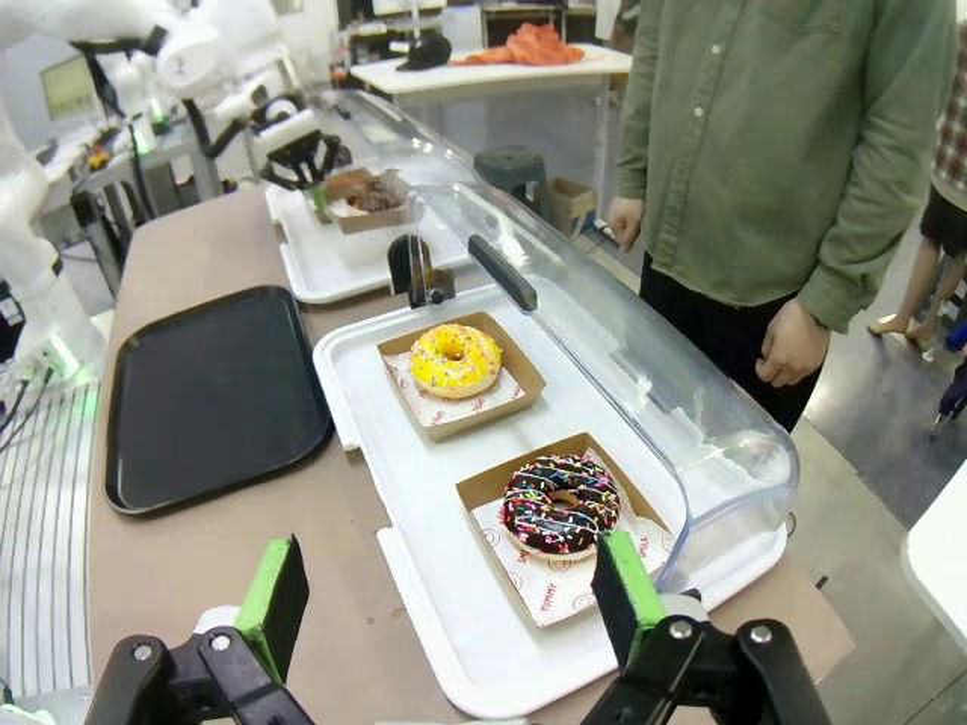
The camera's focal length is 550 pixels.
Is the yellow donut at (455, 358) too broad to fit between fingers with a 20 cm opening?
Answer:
no
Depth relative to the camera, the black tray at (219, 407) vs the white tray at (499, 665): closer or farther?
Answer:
farther
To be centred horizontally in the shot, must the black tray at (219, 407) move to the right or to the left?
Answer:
right
